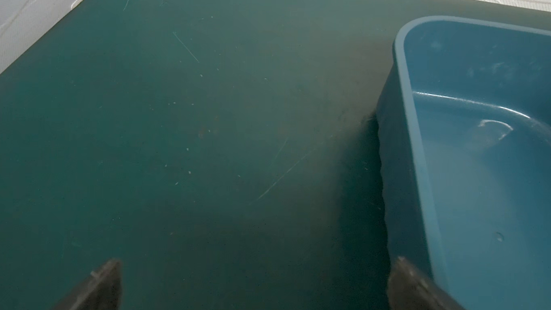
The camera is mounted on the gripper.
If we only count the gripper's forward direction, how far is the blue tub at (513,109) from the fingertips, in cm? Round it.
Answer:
About 14 centimeters
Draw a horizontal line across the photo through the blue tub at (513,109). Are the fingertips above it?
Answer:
No
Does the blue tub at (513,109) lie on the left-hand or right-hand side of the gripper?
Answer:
Right
